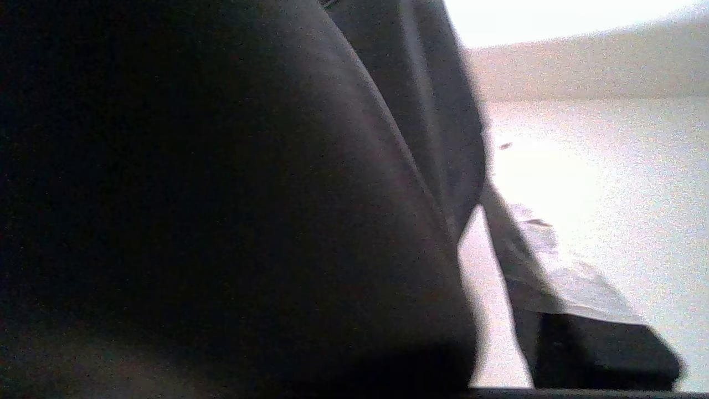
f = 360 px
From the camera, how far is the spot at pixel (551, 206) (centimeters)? 35.8 cm
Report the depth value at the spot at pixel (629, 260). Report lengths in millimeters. 297 mm
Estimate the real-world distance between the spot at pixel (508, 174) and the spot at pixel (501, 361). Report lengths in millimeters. 213 mm
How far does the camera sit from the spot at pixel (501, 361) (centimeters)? 28.0 cm
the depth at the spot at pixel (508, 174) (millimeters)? 410 mm
